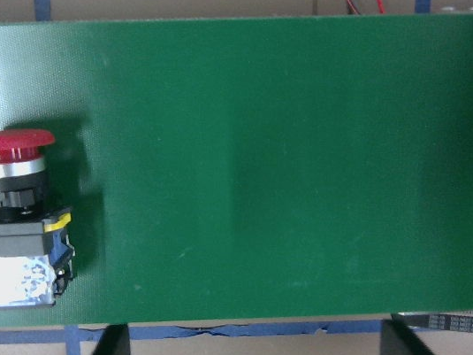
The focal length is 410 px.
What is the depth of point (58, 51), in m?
0.19
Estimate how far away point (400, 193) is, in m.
0.21
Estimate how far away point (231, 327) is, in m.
0.30
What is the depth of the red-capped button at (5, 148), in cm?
19.2
